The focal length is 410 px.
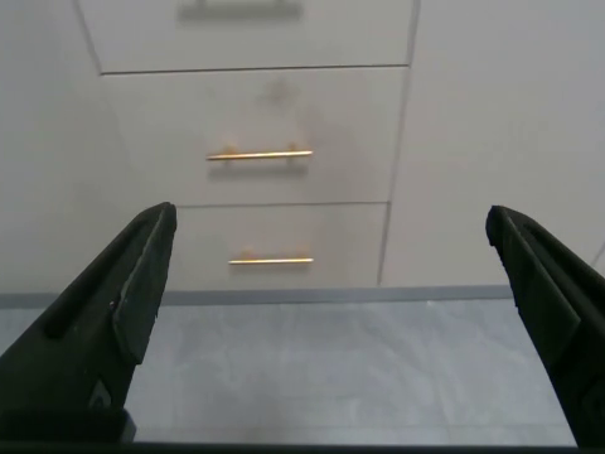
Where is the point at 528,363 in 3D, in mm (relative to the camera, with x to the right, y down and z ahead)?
(394, 239, 708)

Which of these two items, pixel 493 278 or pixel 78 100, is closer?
pixel 78 100

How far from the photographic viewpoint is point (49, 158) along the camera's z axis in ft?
1.784

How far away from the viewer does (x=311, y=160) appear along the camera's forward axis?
541 millimetres

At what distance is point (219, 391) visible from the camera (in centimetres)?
69.6

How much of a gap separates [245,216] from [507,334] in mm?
526

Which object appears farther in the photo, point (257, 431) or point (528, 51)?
point (257, 431)

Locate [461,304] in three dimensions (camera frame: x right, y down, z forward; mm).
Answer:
(309, 150, 792)

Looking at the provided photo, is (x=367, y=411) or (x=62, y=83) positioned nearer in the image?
(x=62, y=83)

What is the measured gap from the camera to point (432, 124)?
504mm

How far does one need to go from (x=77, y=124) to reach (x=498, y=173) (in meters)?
0.553

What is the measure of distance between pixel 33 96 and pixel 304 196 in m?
0.356

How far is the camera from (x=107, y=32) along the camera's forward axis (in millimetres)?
438

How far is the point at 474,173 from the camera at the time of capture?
1.815ft

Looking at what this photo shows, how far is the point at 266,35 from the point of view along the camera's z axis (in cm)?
43.9

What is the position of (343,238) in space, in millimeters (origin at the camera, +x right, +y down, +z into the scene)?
(63, 18, 633)

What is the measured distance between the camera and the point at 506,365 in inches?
27.88

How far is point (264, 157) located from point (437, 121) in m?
0.219

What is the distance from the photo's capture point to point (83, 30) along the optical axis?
437mm

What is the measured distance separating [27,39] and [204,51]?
0.193 meters

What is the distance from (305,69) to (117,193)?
32.0cm
